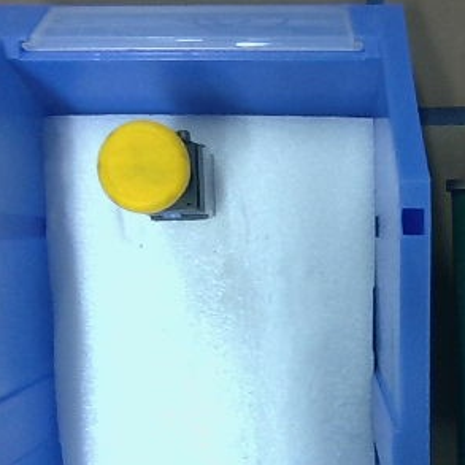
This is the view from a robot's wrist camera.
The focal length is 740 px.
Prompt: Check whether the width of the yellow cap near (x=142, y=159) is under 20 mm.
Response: no

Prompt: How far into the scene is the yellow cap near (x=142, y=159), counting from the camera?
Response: 0.300 m

